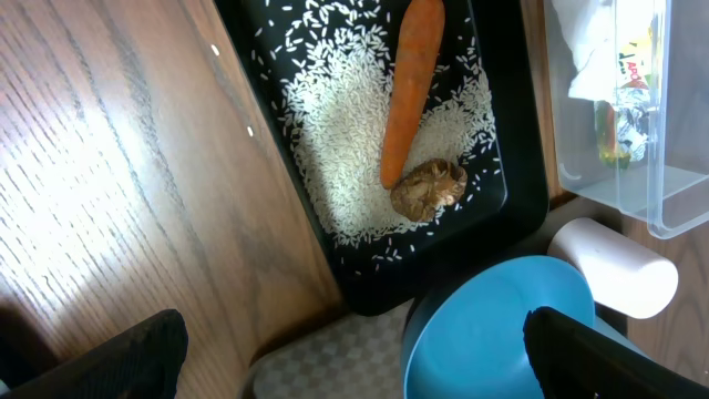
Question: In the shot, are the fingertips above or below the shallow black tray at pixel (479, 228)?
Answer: Below

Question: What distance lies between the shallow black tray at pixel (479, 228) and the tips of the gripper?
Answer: Approx. 257 mm

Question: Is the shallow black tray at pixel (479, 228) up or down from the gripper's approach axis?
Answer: Down

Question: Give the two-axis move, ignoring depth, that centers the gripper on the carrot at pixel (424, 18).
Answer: Right by 44 mm, up by 76 mm

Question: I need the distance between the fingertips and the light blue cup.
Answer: Approx. 324 mm

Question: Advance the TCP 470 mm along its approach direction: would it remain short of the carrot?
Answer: No

